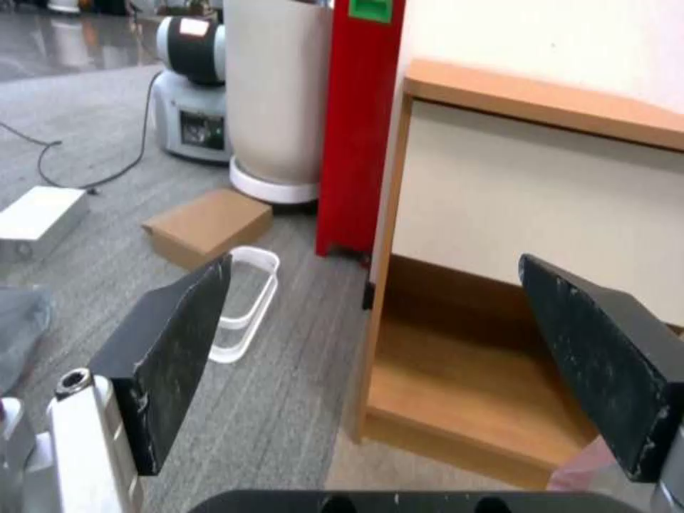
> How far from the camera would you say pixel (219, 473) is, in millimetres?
About 522 mm
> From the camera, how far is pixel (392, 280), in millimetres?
About 812 mm
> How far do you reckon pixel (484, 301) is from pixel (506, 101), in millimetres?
About 484 mm
